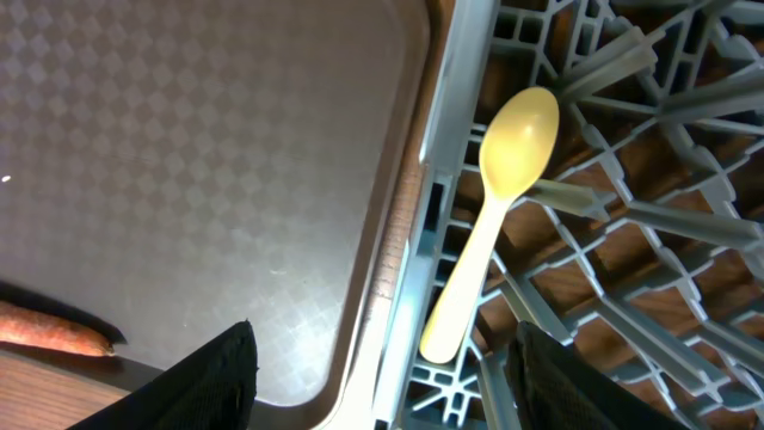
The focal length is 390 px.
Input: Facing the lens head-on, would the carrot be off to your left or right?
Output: right
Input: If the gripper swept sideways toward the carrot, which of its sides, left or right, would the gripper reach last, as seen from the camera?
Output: left
